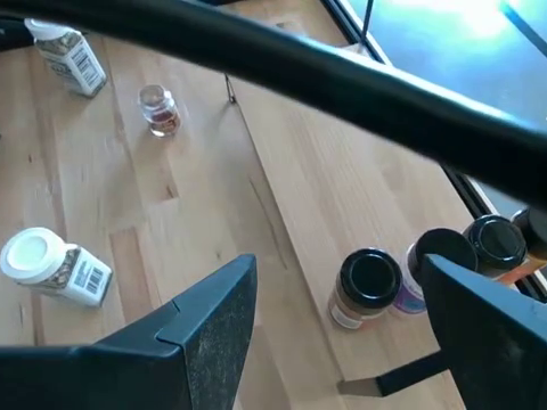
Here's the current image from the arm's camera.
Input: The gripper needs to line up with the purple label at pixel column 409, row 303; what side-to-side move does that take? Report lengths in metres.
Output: Right: 0.074 m
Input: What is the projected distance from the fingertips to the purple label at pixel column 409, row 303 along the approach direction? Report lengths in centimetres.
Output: 16.3 cm
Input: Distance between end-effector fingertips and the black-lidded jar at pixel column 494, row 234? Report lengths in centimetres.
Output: 21.4 cm
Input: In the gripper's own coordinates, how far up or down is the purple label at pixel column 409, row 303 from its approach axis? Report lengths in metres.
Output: Down: 0.127 m
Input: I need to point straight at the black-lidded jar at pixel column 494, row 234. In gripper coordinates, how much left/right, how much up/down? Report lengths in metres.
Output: Right: 0.131 m, down: 0.062 m
